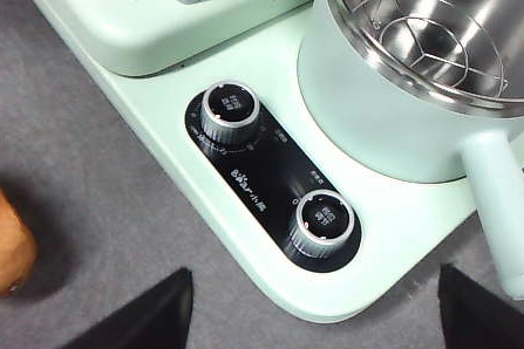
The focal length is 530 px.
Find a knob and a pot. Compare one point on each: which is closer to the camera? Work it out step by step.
Knob: at (229, 101), depth ≈ 30.5 cm
Pot: at (442, 42), depth ≈ 35.0 cm
Compare the depths: 30.5 < 35.0
Closer to the camera: knob
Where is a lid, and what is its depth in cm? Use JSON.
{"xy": [476, 25], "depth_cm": 34.2}
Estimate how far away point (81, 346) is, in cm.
8.6
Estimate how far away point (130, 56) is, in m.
0.30
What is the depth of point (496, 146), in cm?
27.8
